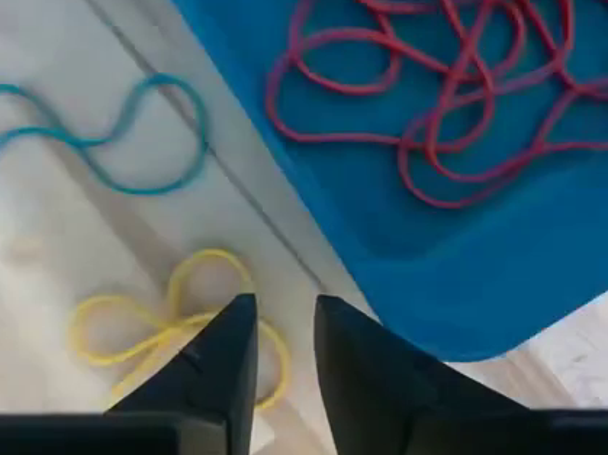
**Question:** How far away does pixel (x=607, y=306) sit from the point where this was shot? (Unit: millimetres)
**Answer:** 168 millimetres.

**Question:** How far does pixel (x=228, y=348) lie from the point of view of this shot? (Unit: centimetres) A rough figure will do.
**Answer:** 8 centimetres.

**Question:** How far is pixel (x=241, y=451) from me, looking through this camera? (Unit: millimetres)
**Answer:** 75 millimetres.

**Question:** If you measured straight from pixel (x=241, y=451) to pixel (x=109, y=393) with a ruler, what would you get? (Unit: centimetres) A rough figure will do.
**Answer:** 11 centimetres.

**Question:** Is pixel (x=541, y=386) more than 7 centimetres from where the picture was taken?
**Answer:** Yes.

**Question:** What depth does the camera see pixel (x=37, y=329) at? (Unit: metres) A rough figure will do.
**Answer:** 0.16 metres.

